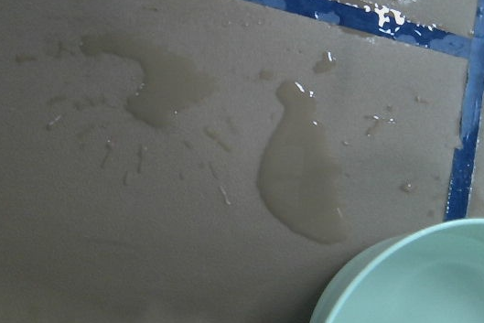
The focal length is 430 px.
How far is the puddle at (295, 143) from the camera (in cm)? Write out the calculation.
Real span ≈ 6.5 cm
Edges: (289, 80), (304, 235)
Apparent span = sqrt((304 - 289)^2 + (235 - 80)^2) = 156 px
Distance = focal length * real span / apparent span = 430 * 6.5 / 156 = 17.9 cm
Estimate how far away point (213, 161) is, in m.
0.172
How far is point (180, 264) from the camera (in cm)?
16.7
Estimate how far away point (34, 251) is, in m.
0.159
